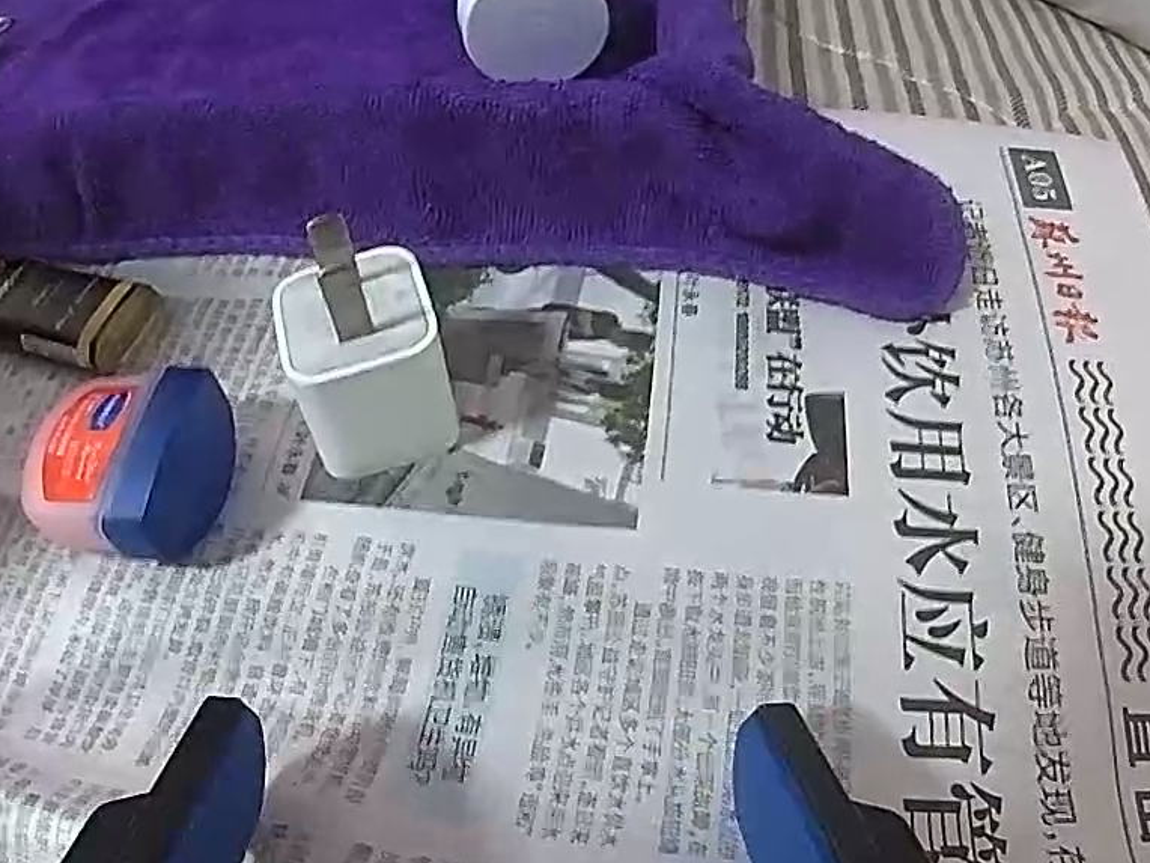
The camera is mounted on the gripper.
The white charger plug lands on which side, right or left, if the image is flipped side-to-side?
Right
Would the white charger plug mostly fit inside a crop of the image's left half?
Yes
